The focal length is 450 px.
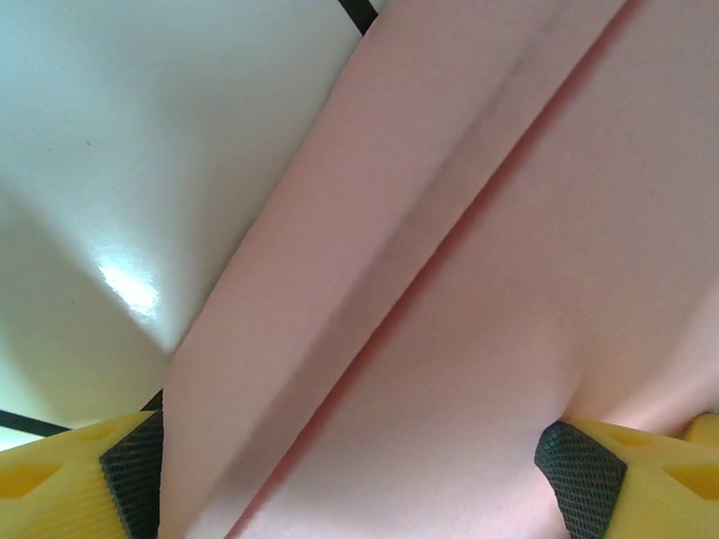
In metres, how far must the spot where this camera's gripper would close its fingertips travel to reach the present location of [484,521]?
0.035

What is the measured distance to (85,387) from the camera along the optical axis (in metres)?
0.086

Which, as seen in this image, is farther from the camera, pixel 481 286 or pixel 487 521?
pixel 487 521

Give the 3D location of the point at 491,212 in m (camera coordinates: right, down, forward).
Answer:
(0.018, -0.008, 0.060)

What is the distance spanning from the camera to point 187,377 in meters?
0.082

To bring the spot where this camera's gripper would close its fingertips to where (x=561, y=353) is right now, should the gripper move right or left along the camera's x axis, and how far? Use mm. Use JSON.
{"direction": "right", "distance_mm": 35}

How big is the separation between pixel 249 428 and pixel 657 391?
0.297 feet

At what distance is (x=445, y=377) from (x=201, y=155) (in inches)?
2.09

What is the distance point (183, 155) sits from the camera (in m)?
0.071

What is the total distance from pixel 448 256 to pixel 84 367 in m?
0.071

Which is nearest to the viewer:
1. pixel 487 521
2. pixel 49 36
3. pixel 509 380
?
pixel 49 36

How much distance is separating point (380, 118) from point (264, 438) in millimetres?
48

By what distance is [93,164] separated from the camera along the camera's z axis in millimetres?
66

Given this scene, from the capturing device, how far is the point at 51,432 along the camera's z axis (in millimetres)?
90

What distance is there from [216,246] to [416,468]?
0.054 meters

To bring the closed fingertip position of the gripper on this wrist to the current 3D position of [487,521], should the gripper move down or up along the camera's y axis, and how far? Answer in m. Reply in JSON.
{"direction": "down", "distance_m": 0.022}

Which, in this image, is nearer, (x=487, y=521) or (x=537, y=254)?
(x=537, y=254)

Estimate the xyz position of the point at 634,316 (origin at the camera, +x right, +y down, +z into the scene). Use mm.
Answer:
(51, 8, 82)

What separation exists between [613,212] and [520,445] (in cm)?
4.9

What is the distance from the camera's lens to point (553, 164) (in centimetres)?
5.9

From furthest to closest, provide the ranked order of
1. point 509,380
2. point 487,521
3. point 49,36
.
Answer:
point 487,521
point 509,380
point 49,36

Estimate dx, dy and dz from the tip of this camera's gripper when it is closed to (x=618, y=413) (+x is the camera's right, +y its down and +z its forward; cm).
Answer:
(5.6, -0.3, 0.3)

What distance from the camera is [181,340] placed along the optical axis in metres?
0.089

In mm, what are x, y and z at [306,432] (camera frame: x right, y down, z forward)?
(-8, 24, 65)

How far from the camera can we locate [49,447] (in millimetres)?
74

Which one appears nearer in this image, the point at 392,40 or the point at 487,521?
the point at 392,40

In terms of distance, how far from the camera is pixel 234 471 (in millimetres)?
63
